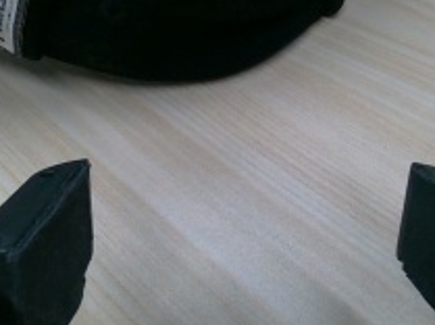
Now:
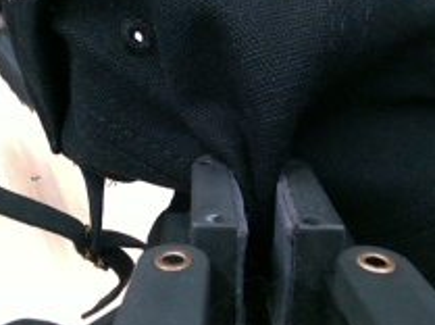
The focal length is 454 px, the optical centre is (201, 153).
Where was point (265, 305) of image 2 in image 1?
moved
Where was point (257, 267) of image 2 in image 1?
moved
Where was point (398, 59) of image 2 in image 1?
out of view
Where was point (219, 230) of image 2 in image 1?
on the gripper
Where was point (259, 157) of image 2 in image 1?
moved
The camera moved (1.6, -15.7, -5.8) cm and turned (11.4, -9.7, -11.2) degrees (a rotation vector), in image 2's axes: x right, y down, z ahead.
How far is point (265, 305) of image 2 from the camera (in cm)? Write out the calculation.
In image 1: it moved, so can't triangulate
Depth by eye ≈ 9.6 cm
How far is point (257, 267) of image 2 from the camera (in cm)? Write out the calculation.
In image 1: it moved, so can't triangulate
Depth by eye ≈ 9.5 cm
